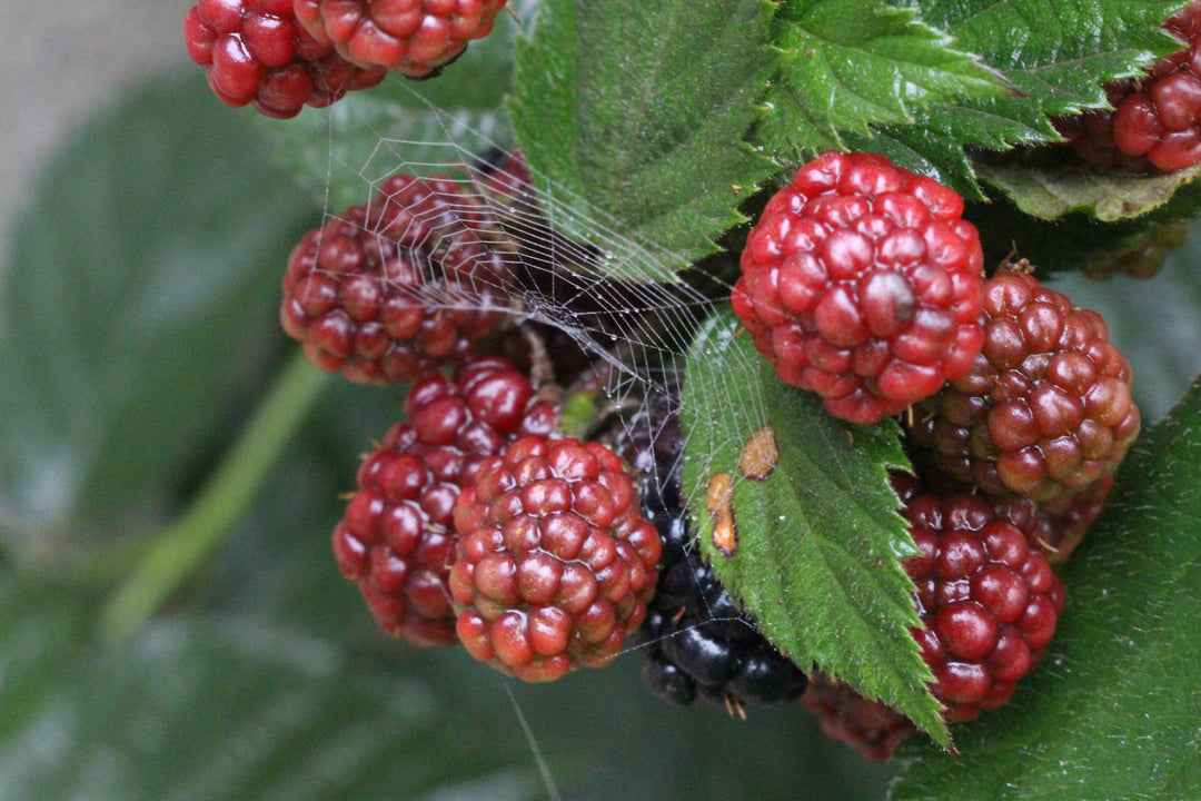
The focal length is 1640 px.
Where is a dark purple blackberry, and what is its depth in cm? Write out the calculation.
Position in the image: (695, 595)
Endpoints: (633, 416), (734, 711)
Apparent size = sqrt((734 - 633)^2 + (711 - 416)^2) = 312 px
Real size: about 2.2 cm
Depth = focal length * real size / apparent size = 1640 * 2.2 / 312 = 11.6 cm
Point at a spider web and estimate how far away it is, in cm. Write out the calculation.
Position in the image: (554, 274)
Endpoints: (345, 108), (760, 425)
Apparent size = sqrt((760 - 345)^2 + (425 - 108)^2) = 522 px
Real size: about 3.8 cm
Depth = focal length * real size / apparent size = 1640 * 3.8 / 522 = 11.9 cm
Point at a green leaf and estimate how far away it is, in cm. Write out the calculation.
Position in the image: (805, 524)
Endpoints: (704, 326), (942, 743)
Apparent size = sqrt((942 - 704)^2 + (743 - 326)^2) = 480 px
Real size: about 3.2 cm
Depth = focal length * real size / apparent size = 1640 * 3.2 / 480 = 10.9 cm
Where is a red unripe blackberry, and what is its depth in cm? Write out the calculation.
Position in the image: (429, 490)
Endpoints: (374, 613), (492, 358)
Apparent size = sqrt((492 - 374)^2 + (613 - 358)^2) = 281 px
Real size: about 2.0 cm
Depth = focal length * real size / apparent size = 1640 * 2.0 / 281 = 11.7 cm
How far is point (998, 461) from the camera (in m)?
0.10
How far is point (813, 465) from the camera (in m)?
0.11
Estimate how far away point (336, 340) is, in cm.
11.8
